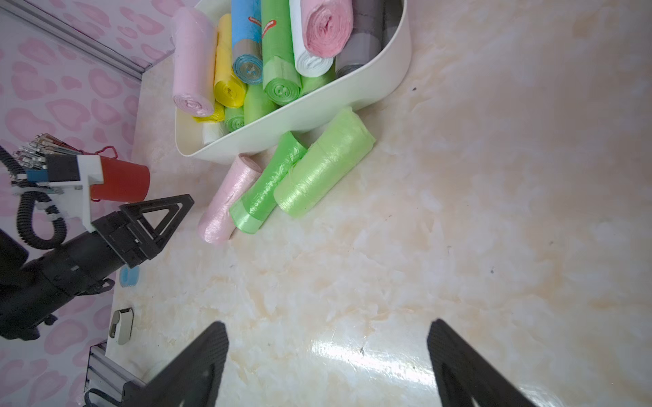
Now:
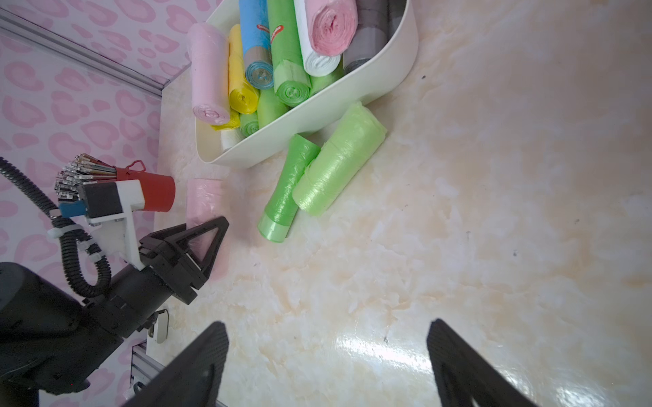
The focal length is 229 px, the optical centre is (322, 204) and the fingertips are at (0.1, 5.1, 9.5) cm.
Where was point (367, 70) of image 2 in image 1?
[359, 76]
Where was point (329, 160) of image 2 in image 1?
[314, 162]
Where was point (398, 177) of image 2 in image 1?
[383, 186]
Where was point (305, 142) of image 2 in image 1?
[294, 143]
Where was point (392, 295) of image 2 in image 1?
[371, 305]
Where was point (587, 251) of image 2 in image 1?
[559, 272]
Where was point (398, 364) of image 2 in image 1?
[373, 376]
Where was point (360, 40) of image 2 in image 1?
[354, 44]
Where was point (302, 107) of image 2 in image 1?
[291, 106]
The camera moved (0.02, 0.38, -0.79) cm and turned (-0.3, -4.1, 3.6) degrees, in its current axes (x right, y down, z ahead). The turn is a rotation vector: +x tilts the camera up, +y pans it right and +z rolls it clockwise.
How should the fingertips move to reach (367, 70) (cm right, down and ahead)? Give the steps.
Match in image 1: (359, 76)
Lens distortion: small
With the camera's turn undone = (359, 76) rotated by (0.3, 4.1, -3.6) degrees = (368, 70)
Disparity in x = 368 - 367 = 1 px, too small to triangulate
Depth by eye ≈ 22.7 cm
Right of the camera ≈ 4.5 cm
Down from the camera ≈ -12.4 cm
Offset = (right, down, depth) - fingertips = (4.5, -12.4, 22.7) - (0.1, 5.1, 9.5) = (4.4, -17.5, 13.2) cm
Between the fingers? no
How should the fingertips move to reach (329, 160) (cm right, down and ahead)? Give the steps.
Match in image 1: (314, 162)
Lens distortion: small
With the camera's turn undone = (314, 162) rotated by (0.3, 4.1, -3.6) degrees = (328, 161)
Disparity in x = 328 - 329 = -1 px, too small to triangulate
Depth by eye ≈ 27.4 cm
Right of the camera ≈ 0.8 cm
Down from the camera ≈ -4.9 cm
Offset = (right, down, depth) - fingertips = (0.8, -4.9, 27.4) - (0.1, 5.1, 9.5) = (0.7, -10.0, 17.9) cm
Between the fingers? no
